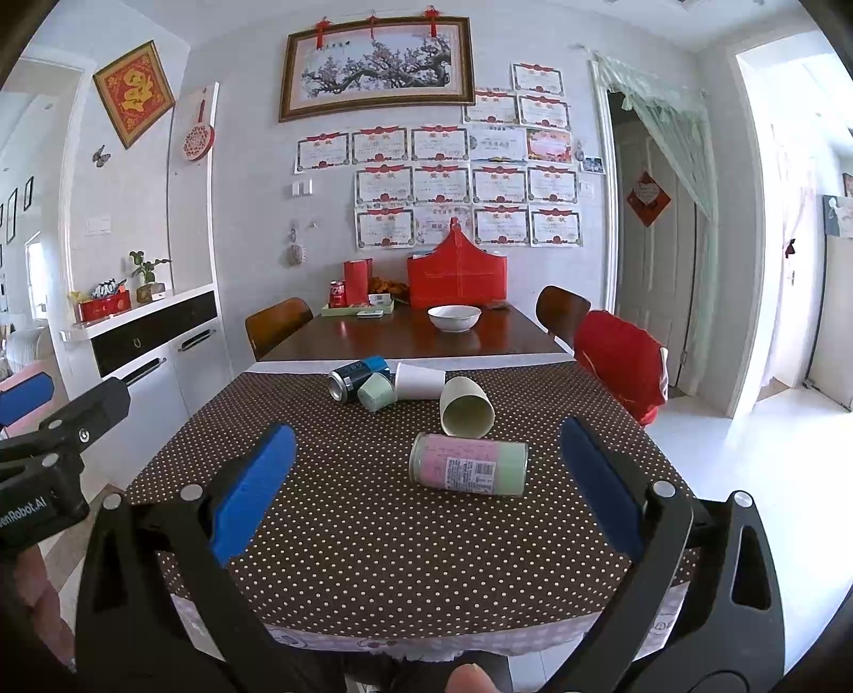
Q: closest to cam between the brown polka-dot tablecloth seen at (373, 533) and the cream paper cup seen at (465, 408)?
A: the brown polka-dot tablecloth
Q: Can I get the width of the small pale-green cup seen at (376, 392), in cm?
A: 7.0 cm
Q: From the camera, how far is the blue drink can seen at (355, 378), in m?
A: 0.606 m
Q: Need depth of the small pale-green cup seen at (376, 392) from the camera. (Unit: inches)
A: 22.2 in
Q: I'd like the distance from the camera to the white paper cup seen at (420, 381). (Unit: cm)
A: 59.2 cm
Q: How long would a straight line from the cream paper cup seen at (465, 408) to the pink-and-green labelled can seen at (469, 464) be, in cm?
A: 18.3 cm
